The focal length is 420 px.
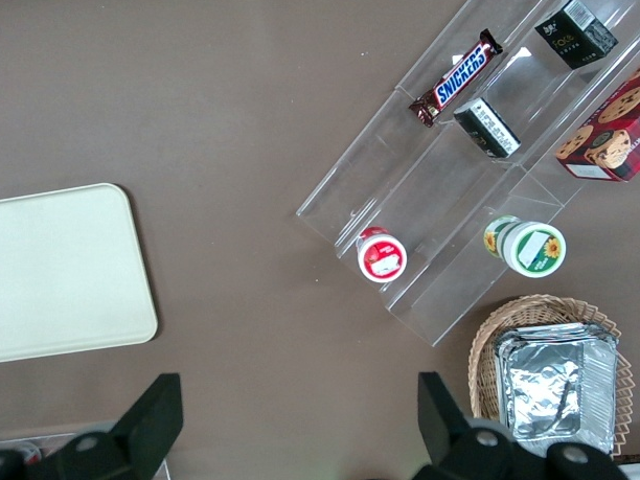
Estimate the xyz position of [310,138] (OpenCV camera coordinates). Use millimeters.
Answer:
(-14, -146, 596)

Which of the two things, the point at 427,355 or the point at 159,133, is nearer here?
the point at 159,133

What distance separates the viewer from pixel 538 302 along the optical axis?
591 millimetres

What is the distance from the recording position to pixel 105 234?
2.085ft

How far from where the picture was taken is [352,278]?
63.8 centimetres

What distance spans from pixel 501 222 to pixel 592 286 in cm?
31.2

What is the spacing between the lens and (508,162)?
49.9 centimetres

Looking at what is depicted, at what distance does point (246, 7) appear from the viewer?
1.852 feet

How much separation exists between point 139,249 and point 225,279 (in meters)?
0.14

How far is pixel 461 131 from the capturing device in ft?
1.89

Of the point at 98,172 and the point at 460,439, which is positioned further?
the point at 98,172

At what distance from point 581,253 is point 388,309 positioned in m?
0.30

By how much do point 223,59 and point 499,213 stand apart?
43.9 centimetres

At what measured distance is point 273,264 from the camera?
636 millimetres

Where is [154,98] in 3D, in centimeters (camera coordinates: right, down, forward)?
(-23.5, -20.1, 59.4)

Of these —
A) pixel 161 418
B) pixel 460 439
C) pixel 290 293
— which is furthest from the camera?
pixel 290 293

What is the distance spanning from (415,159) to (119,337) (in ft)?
1.75

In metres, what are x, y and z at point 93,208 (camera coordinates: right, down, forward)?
(-0.337, -0.047, 0.628)

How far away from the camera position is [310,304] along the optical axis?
645 mm

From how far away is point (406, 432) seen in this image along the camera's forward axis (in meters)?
0.69

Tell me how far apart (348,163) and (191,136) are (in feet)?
0.76

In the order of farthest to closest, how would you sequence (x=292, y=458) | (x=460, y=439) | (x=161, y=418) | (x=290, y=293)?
(x=292, y=458) > (x=290, y=293) > (x=161, y=418) > (x=460, y=439)

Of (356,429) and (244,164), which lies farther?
(356,429)
